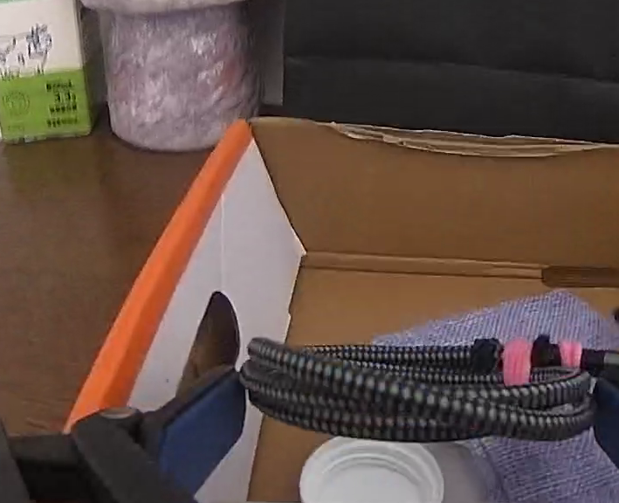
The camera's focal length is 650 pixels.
| further back: pixel (434,325) or the open cardboard box at (148,299) | Pixel (434,325) |
| further back: pixel (66,14) or pixel (123,320) | Pixel (66,14) |
| further back: pixel (258,170) or pixel (526,25) | Pixel (526,25) |
| further back: pixel (462,86) or pixel (121,361) | Pixel (462,86) |
| 3D dist pixel (526,25) to pixel (434,325) | 18.8 cm |
| distance pixel (462,86) to the open cardboard box at (148,299) | 25.3 cm |
